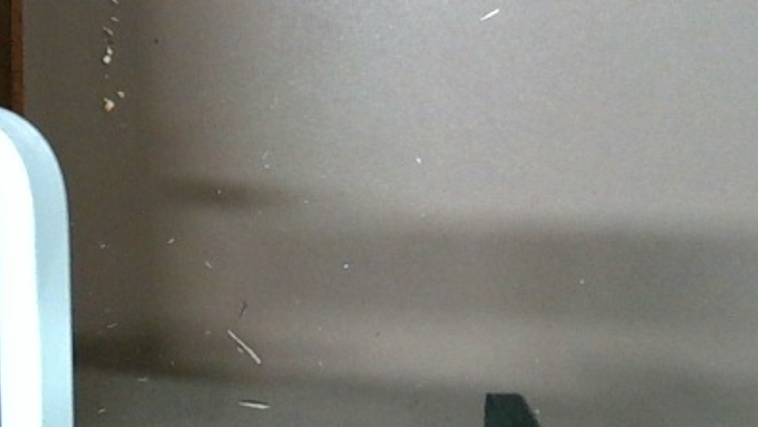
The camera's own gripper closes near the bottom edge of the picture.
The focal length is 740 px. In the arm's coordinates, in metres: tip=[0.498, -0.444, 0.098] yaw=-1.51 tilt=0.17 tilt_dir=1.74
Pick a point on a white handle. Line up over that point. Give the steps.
White handle: pixel (14, 161)
Where the gripper would land: (336, 278)
Gap right in the image: about -0.028 m
Gap up in the image: about 0.064 m
Image right, in the arm's axes = (cos(yaw), sin(yaw)) = (cos(-1.51), sin(-1.51)) = (0.061, -0.998)
Image up, in the arm's axes = (-sin(yaw), cos(yaw)) = (0.998, 0.061)
Move = gap right * image right + gap up * image up = -0.028 * (0.061, -0.998) + 0.064 * (0.998, 0.061) = (0.062, 0.032) m
Goal = tip + move = (0.498, -0.444) + (0.062, 0.032) = (0.560, -0.412) m
Distance to move = sqrt(0.062^2 + 0.032^2) = 0.070 m
Lined up to begin with (within 0.02 m)? 0.070 >= 0.02, so no
